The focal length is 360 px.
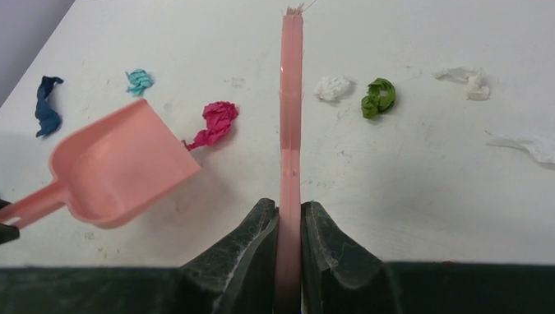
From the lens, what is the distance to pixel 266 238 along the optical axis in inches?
3.87

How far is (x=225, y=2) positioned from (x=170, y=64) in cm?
14.3

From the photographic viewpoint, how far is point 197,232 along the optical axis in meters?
0.428

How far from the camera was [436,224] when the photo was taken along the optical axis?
320mm

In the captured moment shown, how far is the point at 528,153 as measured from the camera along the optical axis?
12.36 inches

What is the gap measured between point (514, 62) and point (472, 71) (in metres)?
0.043

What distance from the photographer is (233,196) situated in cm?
43.0

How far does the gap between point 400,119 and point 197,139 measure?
25.3 centimetres

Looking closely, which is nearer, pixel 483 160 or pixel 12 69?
pixel 483 160

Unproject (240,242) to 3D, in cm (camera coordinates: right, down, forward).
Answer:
(-1.0, 2.3, 9.5)

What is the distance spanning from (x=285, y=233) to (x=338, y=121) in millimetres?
314

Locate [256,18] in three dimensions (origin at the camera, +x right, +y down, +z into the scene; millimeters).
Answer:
(-33, -218, 569)

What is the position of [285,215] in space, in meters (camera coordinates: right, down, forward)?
(0.003, 0.020, 0.122)

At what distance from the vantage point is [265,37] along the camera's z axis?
1.767 ft

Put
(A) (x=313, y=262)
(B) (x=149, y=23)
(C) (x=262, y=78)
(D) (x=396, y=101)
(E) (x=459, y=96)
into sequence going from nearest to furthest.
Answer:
(A) (x=313, y=262)
(E) (x=459, y=96)
(D) (x=396, y=101)
(C) (x=262, y=78)
(B) (x=149, y=23)

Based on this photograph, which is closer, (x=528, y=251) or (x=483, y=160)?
(x=528, y=251)

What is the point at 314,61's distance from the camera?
1.562 ft

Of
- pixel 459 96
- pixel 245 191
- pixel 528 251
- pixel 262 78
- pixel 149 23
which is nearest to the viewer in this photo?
pixel 528 251

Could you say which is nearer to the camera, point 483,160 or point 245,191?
point 483,160

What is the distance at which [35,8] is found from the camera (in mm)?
857

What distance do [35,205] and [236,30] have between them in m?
0.373

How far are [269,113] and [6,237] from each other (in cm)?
30.4

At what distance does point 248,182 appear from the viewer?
0.430m
